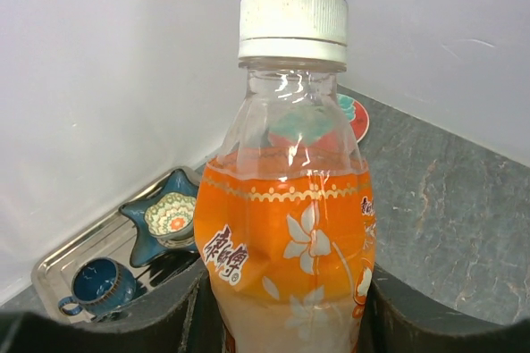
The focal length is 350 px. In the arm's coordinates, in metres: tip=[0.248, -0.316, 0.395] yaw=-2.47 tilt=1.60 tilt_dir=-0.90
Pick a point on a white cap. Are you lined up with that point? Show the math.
White cap: pixel (284, 23)
Going straight down, the gripper lands at: (287, 249)
Gap right in the image ≈ 0.012 m
Gap up in the image ≈ 0.004 m
Image right, in the arm's axes = (cos(yaw), sin(yaw)) = (cos(-2.47), sin(-2.47)) = (-0.783, -0.622)
Image up, in the arm's axes = (-sin(yaw), cos(yaw)) = (0.622, -0.783)
Move = gap right × image right + gap up × image up = 0.012 × (-0.783, -0.622) + 0.004 × (0.622, -0.783) = (-0.007, -0.011) m
Target = tip + move = (0.248, -0.316) + (-0.007, -0.011) = (0.241, -0.327) m
Length of the move = √((-0.007)² + (-0.011)²) = 0.013 m
Lined up (within 0.02 m)? 0.013 < 0.02, so yes
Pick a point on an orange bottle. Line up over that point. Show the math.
Orange bottle: pixel (284, 217)
Going straight down, the gripper lands at: (287, 249)
Gap right in the image ≈ 0.009 m
Gap up in the image ≈ -0.032 m (measured in the arm's xy plane; from this camera angle, the point appears above the landing spot)
Image right, in the arm's axes = (cos(yaw), sin(yaw)) = (cos(-2.47), sin(-2.47)) = (-0.783, -0.622)
Image up, in the arm's axes = (-sin(yaw), cos(yaw)) = (0.622, -0.783)
Move = gap right × image right + gap up × image up = 0.009 × (-0.783, -0.622) + (-0.032) × (0.622, -0.783) = (-0.027, 0.019) m
Target = tip + move = (0.248, -0.316) + (-0.027, 0.019) = (0.221, -0.297) m
Length of the move = √((-0.027)² + 0.019²) = 0.033 m
Already lined up (within 0.02 m)? 0.033 ≥ 0.02, so no
